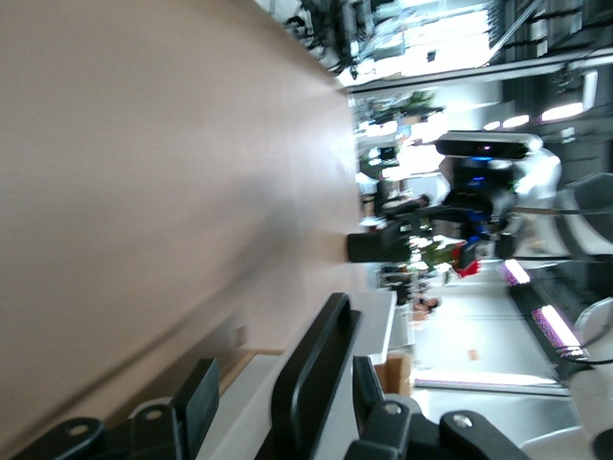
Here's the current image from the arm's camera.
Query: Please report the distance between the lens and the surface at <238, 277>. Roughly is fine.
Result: 49 cm
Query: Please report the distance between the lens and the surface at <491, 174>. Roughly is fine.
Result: 46 cm
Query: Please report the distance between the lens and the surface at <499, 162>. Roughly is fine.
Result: 45 cm
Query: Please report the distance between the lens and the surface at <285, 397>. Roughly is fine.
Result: 19 cm
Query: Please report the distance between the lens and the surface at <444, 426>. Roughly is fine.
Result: 11 cm
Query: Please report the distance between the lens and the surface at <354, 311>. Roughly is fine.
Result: 35 cm
